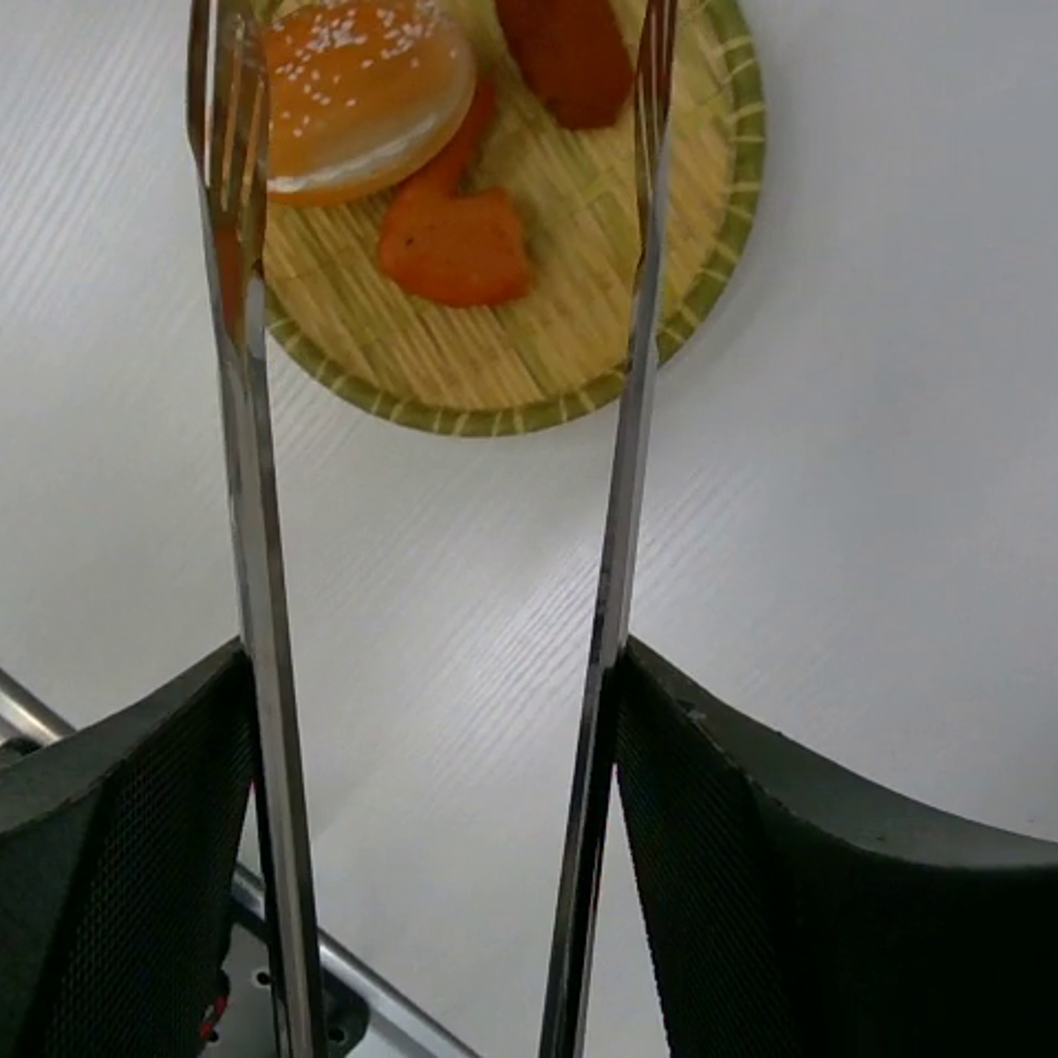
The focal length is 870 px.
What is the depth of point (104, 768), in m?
0.088
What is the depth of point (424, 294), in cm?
27.8
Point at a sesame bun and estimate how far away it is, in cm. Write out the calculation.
Position in the image: (371, 76)
Opposite edges: (270, 102), (470, 102)
Apparent span = 470 - 270 = 200 px
Physical span ≈ 6.0 cm
Distance from the camera = focal length · physical span / apparent span = 870 · 6.0 / 200 = 26.1 cm
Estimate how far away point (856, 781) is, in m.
0.087
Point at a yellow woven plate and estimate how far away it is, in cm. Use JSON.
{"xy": [536, 362], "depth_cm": 29.3}
